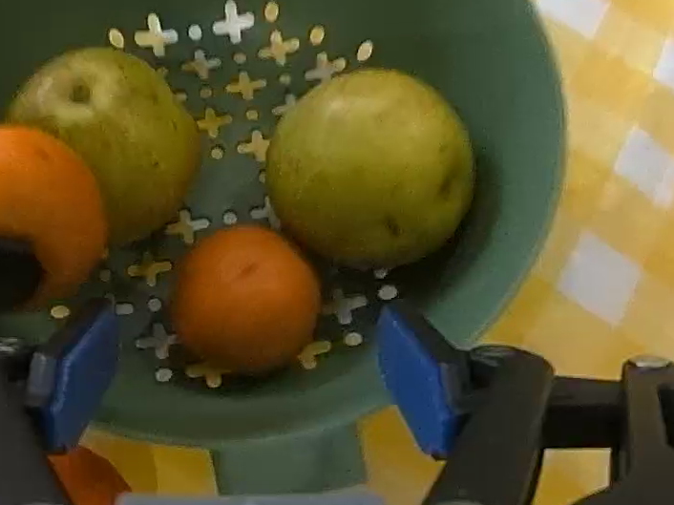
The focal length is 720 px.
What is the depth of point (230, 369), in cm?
20.9
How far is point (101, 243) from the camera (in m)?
0.165
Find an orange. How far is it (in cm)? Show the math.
Pixel: (245, 297)
Opposite edges: (230, 373), (263, 227)
Size in pixels = sqrt((263 - 230)**2 + (373 - 227)**2) = 150 px
Real size ~ 4.5 cm
Depth = focal length * real size / size in pixels = 720 * 4.5 / 150 = 21.6 cm
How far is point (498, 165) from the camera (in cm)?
20.5
